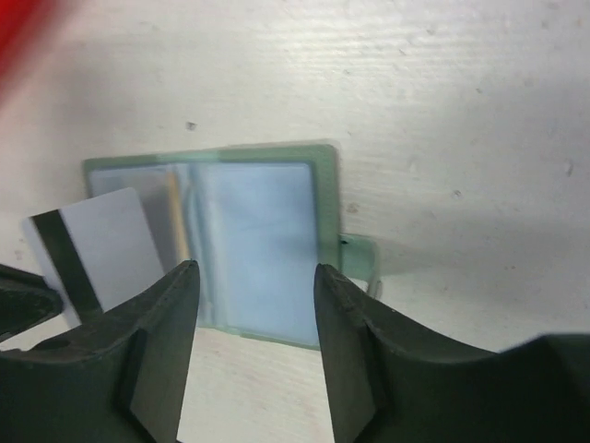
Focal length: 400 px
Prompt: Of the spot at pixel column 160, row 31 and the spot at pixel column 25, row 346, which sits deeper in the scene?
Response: The spot at pixel column 25, row 346

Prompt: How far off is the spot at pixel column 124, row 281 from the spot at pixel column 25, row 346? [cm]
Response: About 18.4 cm

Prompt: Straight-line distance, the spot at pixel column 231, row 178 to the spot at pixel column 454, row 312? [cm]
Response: About 12.3 cm

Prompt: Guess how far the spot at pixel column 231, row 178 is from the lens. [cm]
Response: About 20.5 cm

